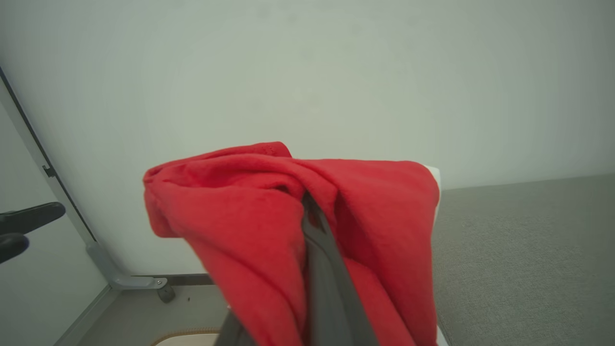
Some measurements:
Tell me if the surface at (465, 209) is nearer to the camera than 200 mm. No
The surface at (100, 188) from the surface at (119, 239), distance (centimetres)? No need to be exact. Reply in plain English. Measured in 3D, the distance from the surface at (100, 188) to the surface at (119, 239) is 19 cm.
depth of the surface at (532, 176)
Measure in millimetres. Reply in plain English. From the viewpoint of this photo, the surface at (532, 176) is 532 mm away.
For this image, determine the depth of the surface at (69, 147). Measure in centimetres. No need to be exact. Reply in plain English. The depth of the surface at (69, 147) is 63 cm.
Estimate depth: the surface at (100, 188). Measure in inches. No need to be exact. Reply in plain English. From the lens, the surface at (100, 188) is about 27 in away.
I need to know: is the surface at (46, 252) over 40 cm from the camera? Yes
